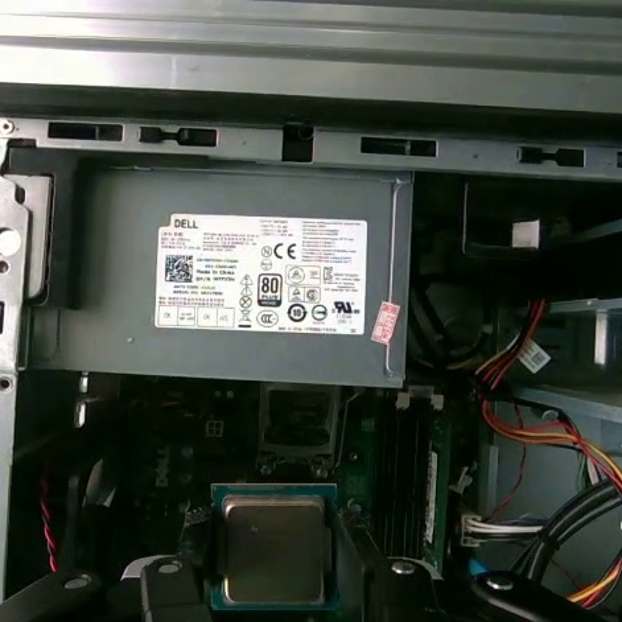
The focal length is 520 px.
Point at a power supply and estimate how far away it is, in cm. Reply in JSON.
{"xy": [234, 283], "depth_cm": 19.5}
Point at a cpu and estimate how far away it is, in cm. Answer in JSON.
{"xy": [275, 544], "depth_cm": 15.2}
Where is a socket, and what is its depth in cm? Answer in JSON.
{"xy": [301, 420], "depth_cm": 32.2}
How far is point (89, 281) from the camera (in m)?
0.195
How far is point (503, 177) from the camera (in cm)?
18.9
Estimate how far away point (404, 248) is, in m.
0.194
